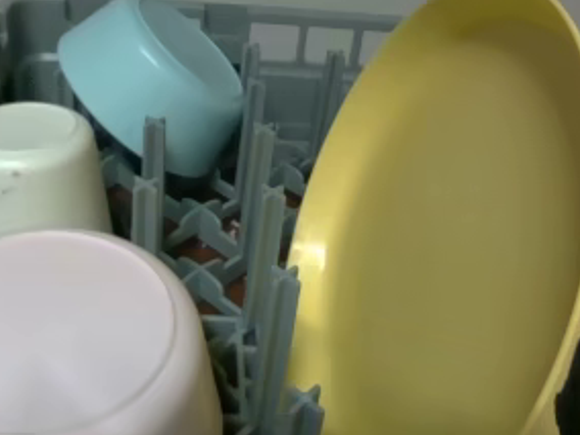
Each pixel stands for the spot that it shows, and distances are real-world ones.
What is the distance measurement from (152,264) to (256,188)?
0.388 ft

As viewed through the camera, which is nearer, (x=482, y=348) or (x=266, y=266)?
(x=482, y=348)

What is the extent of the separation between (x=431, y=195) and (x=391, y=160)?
34 mm

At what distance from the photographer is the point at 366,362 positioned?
27.4 cm

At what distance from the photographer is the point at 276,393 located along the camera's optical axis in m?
0.27

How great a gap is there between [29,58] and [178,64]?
5.82 inches

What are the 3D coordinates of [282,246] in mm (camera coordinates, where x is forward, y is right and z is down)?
(368, -5, 15)

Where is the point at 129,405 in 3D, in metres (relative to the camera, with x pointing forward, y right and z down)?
(0.181, -0.044, 0.051)

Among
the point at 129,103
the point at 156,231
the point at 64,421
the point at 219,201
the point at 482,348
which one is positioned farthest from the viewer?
the point at 219,201

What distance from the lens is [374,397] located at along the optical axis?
0.858 feet

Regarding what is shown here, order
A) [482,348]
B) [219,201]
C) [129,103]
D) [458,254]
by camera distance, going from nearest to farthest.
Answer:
1. [482,348]
2. [458,254]
3. [129,103]
4. [219,201]

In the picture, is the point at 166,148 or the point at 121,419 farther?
the point at 166,148

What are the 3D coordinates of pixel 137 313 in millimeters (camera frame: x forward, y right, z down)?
(205, -47, 29)

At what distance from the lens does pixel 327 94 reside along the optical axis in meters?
0.47

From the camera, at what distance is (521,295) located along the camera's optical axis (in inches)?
8.23

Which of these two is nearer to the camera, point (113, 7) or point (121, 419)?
point (121, 419)

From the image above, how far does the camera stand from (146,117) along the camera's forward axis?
337 millimetres

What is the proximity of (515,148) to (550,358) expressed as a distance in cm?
7.1

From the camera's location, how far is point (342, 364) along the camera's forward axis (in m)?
0.29

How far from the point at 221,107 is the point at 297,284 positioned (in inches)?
5.97

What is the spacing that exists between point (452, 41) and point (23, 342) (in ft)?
0.61

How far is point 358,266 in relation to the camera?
0.979 feet

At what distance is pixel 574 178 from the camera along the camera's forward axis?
191 millimetres
